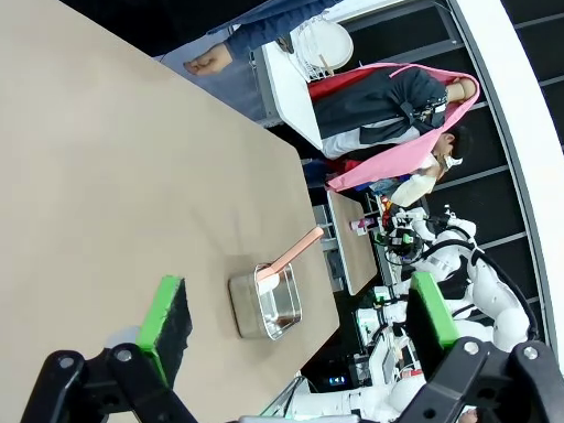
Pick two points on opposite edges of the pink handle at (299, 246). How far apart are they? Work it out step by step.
Physical size ≈ 13.6 cm
Edge pixels: (257, 280), (322, 229)
Apparent size = √((322 - 257)² + (280 - 229)²) = 83 px
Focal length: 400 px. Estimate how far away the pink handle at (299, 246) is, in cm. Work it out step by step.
Distance from the camera = focal length × physical size / apparent size = 400 × 13.6 / 83 = 65.5 cm
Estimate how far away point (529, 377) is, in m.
0.082
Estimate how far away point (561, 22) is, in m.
4.174
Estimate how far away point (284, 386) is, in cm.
69.7
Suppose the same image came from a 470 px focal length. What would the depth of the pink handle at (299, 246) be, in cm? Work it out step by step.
Distance from the camera = focal length × physical size / apparent size = 470 × 13.6 / 83 = 77.0 cm
